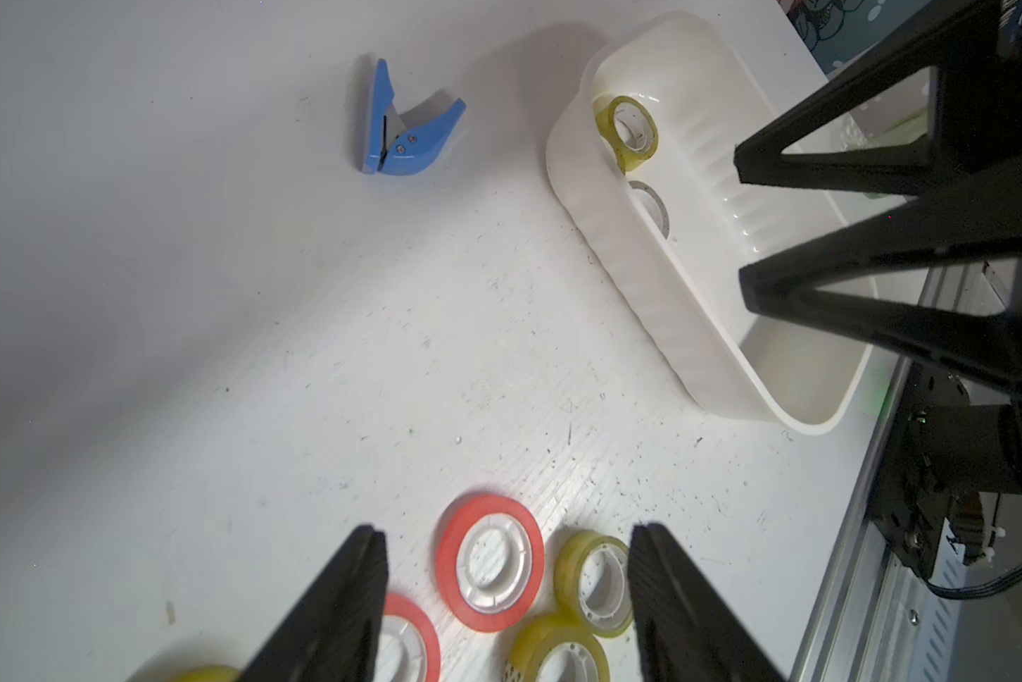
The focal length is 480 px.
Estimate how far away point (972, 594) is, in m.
0.376
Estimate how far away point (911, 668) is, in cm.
34.6
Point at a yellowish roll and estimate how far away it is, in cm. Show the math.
Position in the image: (554, 640)
Opposite edges: (507, 660), (606, 660)
Span in pixels = 606 - 507 = 99 px
Actual span ≈ 4.9 cm
Distance = focal length * actual span / span in pixels = 480 * 4.9 / 99 = 23.8 cm
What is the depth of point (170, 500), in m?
0.186
